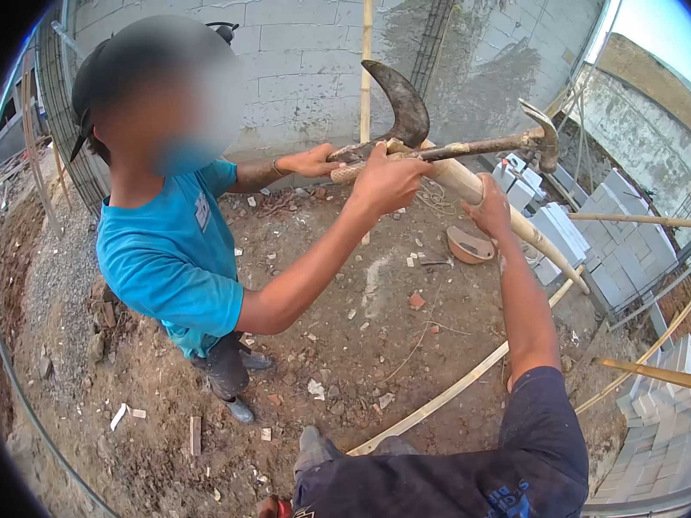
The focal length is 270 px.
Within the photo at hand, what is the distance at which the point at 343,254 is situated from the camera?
35.7 centimetres

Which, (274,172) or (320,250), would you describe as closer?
(320,250)

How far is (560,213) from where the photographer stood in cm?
189.0

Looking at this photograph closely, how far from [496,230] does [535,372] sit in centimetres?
28.6

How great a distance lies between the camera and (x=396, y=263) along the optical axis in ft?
5.947

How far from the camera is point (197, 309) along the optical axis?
0.332 m

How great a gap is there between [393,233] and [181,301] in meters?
1.762

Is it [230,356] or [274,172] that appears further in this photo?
[230,356]

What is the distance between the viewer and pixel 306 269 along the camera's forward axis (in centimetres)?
35.1

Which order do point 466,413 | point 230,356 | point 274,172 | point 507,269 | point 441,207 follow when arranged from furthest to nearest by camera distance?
point 441,207
point 466,413
point 230,356
point 274,172
point 507,269

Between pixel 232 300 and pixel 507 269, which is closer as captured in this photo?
pixel 232 300

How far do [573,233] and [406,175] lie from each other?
249.1cm

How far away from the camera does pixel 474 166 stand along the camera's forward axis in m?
2.685

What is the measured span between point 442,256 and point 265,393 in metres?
1.500

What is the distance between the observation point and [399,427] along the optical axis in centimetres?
116.0

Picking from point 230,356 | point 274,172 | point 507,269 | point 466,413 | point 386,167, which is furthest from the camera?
point 466,413

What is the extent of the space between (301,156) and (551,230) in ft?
7.759

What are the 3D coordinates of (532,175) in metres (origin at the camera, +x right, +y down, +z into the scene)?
(1.824, -0.841, 2.037)

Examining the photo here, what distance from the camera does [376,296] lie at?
65.56 inches

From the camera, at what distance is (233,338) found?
0.736m

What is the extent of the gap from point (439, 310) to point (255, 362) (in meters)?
1.174

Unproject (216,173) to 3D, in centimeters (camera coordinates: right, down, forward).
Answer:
(-30.7, -20.1, 54.9)

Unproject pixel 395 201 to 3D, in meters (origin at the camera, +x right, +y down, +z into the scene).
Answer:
(0.066, -0.077, 0.345)
